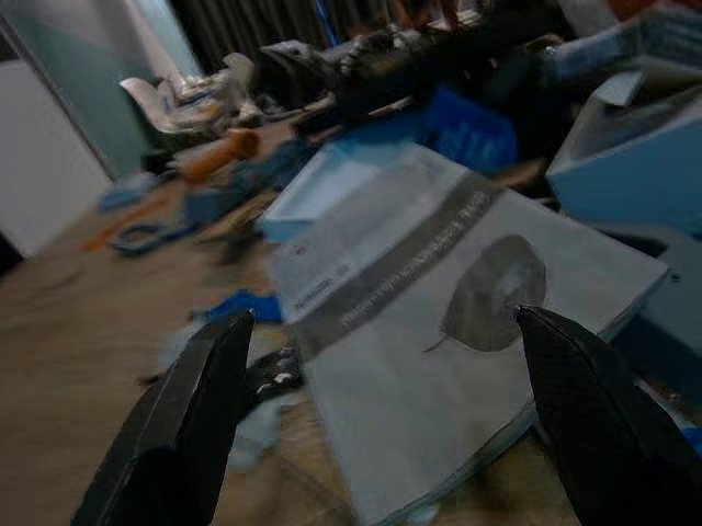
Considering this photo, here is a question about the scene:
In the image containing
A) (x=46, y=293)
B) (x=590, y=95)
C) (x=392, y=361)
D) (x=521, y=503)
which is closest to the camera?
(x=521, y=503)

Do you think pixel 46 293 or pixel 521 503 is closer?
pixel 521 503

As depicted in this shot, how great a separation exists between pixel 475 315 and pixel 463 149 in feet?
0.53

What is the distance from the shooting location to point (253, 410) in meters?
0.20

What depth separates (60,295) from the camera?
445 millimetres

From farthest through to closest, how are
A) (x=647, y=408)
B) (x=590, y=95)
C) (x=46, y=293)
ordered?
(x=46, y=293), (x=590, y=95), (x=647, y=408)

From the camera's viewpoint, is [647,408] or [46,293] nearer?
[647,408]

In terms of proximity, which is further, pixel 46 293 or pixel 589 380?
pixel 46 293

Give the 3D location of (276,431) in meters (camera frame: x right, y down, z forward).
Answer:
(-0.030, 0.071, 0.181)

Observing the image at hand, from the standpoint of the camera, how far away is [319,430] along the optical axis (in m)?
0.17

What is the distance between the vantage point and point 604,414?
0.07 m

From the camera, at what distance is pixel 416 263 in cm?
20.3

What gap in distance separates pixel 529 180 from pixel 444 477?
16.3 centimetres

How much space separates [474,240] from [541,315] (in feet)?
0.32

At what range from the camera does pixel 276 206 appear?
332 millimetres

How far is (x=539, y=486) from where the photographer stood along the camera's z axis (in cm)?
12.9

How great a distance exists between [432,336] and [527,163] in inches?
5.44

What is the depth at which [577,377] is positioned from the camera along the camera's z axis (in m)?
0.08

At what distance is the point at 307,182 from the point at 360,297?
0.18 metres

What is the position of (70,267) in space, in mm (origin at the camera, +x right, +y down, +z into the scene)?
(-328, 12, 517)

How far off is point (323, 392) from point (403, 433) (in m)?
0.04

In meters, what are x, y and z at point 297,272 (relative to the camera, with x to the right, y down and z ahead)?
(-0.030, 0.008, 0.248)

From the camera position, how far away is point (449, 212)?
21.6 centimetres
